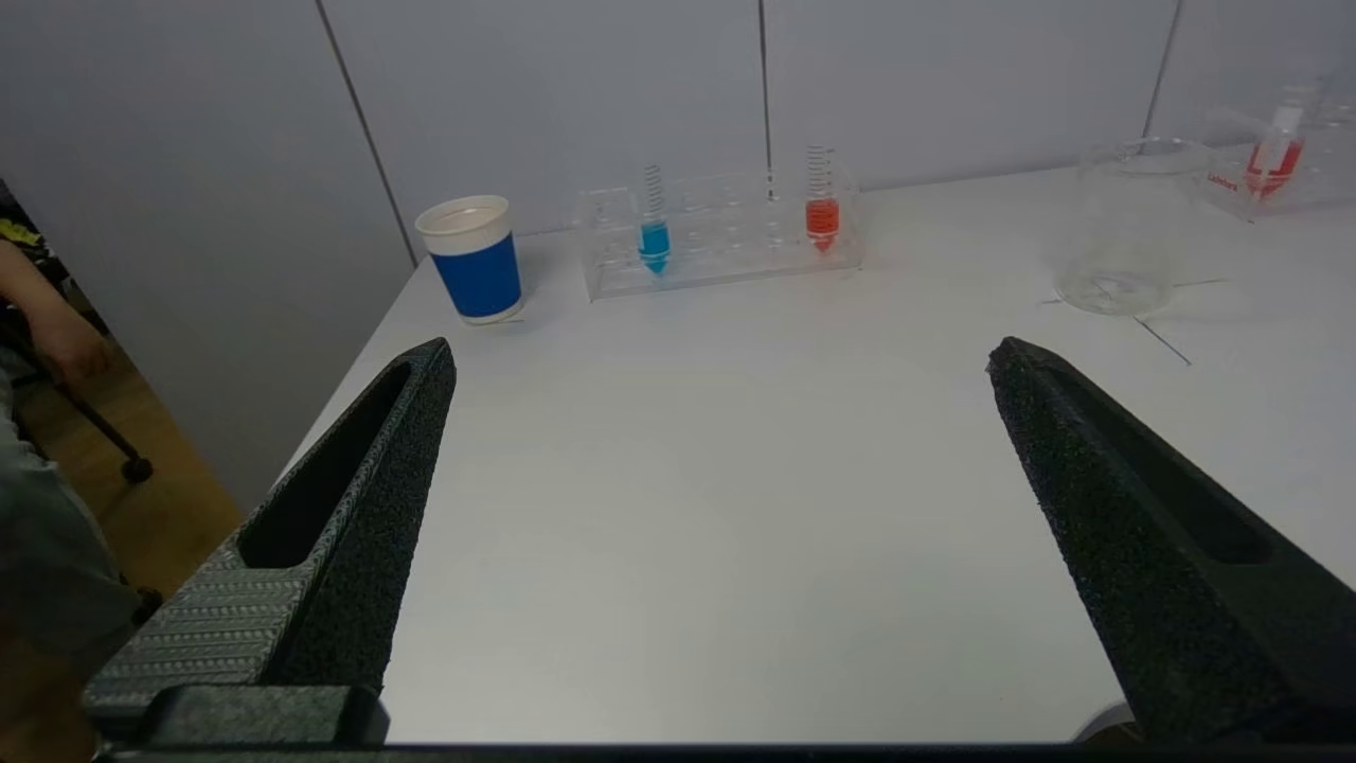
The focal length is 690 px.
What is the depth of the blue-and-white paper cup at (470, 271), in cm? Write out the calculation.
Actual size ≈ 11.5 cm
Opposite edges: (459, 199), (478, 323)
Size in the image = √((478 - 459)² + (323 - 199)²) = 125 px
Distance = focal length · actual size / size in the image = 690 · 11.5 / 125 = 63.5 cm
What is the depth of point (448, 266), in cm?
57.4
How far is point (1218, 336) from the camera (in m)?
0.455
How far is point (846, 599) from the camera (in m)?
0.328
